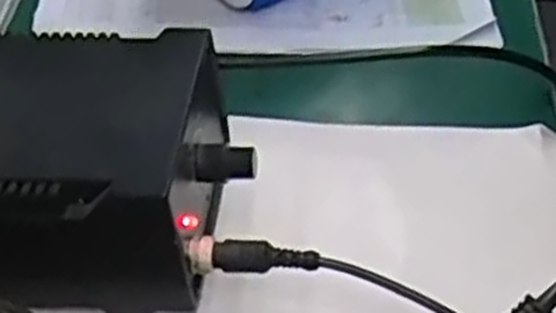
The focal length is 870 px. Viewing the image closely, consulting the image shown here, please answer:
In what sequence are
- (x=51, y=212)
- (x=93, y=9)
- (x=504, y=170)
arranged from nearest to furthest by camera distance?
(x=51, y=212), (x=504, y=170), (x=93, y=9)

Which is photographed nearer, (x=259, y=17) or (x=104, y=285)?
(x=104, y=285)

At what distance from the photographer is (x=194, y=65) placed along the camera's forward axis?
0.404 m

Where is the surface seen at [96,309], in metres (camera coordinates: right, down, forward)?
(-0.086, 0.073, 0.412)

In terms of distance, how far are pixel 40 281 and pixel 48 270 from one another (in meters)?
0.011

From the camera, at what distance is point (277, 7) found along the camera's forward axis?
0.578 meters

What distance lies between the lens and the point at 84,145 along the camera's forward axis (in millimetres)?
380

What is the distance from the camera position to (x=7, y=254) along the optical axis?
1.282ft

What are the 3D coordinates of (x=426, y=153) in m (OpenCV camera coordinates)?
(0.085, -0.002, 0.502)

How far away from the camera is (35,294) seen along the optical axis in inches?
16.07

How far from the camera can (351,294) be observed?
415mm

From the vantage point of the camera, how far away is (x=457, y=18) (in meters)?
0.571

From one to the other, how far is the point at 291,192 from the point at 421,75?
0.104 metres

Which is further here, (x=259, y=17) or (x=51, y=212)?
(x=259, y=17)

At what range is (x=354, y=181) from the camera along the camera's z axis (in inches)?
20.20

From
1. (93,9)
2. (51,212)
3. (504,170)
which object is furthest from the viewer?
(93,9)

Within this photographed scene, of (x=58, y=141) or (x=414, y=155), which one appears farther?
(x=414, y=155)

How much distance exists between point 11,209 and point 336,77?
227 millimetres

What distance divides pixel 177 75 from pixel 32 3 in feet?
0.659

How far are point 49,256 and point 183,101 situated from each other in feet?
0.297

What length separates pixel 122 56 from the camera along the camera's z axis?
42.3cm

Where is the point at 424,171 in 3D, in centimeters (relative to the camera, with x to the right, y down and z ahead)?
(8.5, 0.9, 50.3)

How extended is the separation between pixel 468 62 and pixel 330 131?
0.089 m
